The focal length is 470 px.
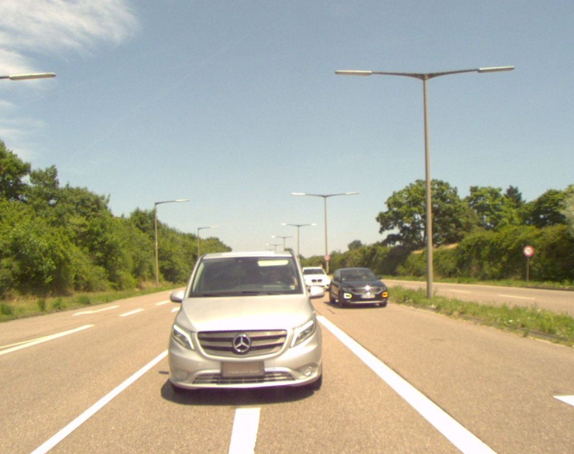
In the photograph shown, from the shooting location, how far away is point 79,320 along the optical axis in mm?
17134

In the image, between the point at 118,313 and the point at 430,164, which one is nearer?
the point at 430,164

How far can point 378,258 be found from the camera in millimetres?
79325

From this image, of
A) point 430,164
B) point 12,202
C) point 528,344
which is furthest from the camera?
point 12,202

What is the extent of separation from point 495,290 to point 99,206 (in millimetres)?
31747

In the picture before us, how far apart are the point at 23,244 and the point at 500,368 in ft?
81.4

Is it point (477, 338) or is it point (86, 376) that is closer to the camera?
point (86, 376)

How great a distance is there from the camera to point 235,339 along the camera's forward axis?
5.05 m

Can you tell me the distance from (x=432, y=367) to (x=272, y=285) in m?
3.01

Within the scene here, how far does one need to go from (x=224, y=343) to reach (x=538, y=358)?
5.90 meters

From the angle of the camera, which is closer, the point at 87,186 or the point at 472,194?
the point at 87,186

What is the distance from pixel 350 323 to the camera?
44.7 ft

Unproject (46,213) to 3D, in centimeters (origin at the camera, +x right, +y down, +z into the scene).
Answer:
(-1544, -74, 2962)

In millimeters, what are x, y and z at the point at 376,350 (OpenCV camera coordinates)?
(1764, 2496, 9169)

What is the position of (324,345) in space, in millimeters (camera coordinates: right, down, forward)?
(801, 2591, 9926)

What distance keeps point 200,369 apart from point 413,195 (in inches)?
2354

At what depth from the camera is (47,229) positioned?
27316 mm

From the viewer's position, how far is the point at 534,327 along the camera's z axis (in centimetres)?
1044

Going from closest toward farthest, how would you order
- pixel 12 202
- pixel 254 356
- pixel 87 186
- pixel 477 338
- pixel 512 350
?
pixel 254 356 < pixel 512 350 < pixel 477 338 < pixel 12 202 < pixel 87 186

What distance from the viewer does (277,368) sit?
16.5ft

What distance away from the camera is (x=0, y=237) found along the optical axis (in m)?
25.0

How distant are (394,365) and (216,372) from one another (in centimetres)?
387

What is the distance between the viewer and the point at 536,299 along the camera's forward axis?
2021 cm
